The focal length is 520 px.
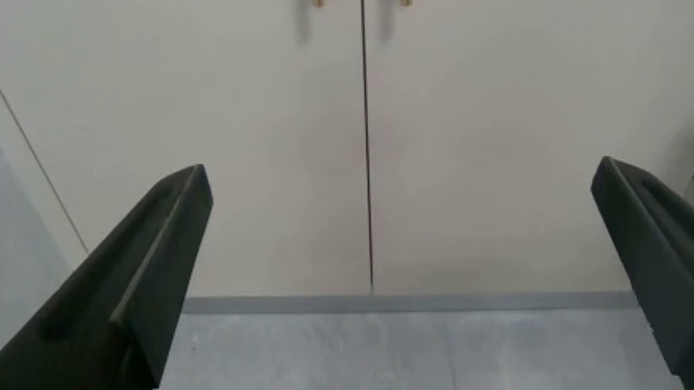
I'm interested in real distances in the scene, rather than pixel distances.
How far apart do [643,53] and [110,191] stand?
2.123 ft

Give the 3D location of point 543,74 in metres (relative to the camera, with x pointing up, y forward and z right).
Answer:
(0.130, 0.547, 0.211)

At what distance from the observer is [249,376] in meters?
0.814

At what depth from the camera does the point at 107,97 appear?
1.906 feet

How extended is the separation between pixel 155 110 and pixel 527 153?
43.8cm

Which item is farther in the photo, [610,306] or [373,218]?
[610,306]

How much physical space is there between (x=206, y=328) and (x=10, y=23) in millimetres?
547

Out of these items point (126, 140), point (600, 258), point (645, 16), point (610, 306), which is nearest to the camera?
point (645, 16)

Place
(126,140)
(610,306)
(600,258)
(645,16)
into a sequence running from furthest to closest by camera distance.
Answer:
(610,306) → (600,258) → (126,140) → (645,16)

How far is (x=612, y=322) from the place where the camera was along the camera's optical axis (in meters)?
0.849

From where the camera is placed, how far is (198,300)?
0.874 metres

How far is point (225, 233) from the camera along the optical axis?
711 mm

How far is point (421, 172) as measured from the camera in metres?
0.638

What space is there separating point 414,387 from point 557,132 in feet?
1.446

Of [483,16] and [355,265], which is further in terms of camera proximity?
[355,265]

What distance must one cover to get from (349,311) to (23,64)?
593 mm

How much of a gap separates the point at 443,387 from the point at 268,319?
31.8cm

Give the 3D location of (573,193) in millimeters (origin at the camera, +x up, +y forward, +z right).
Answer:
(2, 650, 291)

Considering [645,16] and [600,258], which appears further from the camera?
[600,258]

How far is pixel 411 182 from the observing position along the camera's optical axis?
0.648 meters

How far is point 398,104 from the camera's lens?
0.577 meters

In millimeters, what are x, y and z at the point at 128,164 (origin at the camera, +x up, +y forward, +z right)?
(37, 639, -269)

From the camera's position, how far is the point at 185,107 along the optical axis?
1.927 feet
